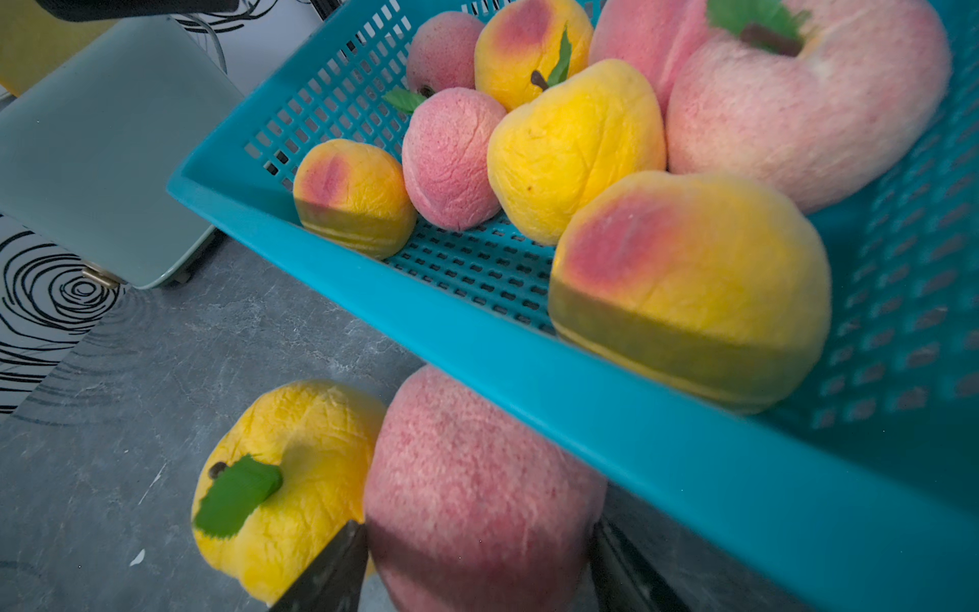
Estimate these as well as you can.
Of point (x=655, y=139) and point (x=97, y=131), point (x=97, y=131) is higher.
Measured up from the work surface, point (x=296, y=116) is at 8.3 centimeters.
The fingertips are 5.5 centimeters off the work surface.
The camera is 15.4 centimeters above the work surface.
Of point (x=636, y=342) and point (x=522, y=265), point (x=522, y=265) is lower.
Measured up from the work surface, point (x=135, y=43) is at 15.1 centimeters.
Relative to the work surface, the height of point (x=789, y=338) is 6.0 centimeters.
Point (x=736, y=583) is 0.0 centimeters above the work surface.
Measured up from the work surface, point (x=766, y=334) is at 6.4 centimeters.
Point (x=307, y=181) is 7.1 centimeters above the work surface.
